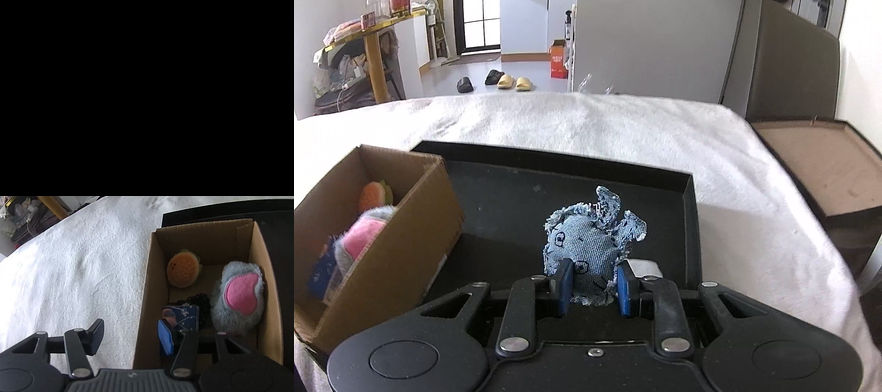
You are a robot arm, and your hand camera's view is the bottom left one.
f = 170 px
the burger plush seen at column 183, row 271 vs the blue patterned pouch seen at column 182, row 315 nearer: the blue patterned pouch
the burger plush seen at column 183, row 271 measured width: 4.9 centimeters
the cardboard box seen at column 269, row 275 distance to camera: 13.6 centimeters
